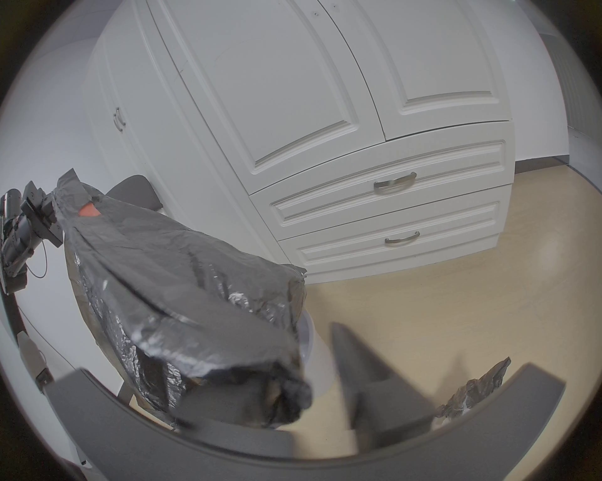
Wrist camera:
Does point [411, 344] or point [382, 115] sit farther from the camera?
Answer:
point [411, 344]
How far away does point [228, 114] sit from the point where this was shot?
Answer:
32.5 centimetres
What distance separates point [244, 195] from the camera?
Answer:
47.3 centimetres
Next, the distance between point [411, 344] and point [450, 229].
Answer:
35.4 centimetres
Depth of point [262, 225] from the viewer?
Answer:
53.2 centimetres
What's the camera depth reading for point [450, 229]?
Answer:
38.5 centimetres
At what distance from the camera does point [256, 187] appear?
Answer:
44.9 centimetres
Using depth, how far is point [256, 187] from point [244, 195]?
Answer:
5.2 centimetres
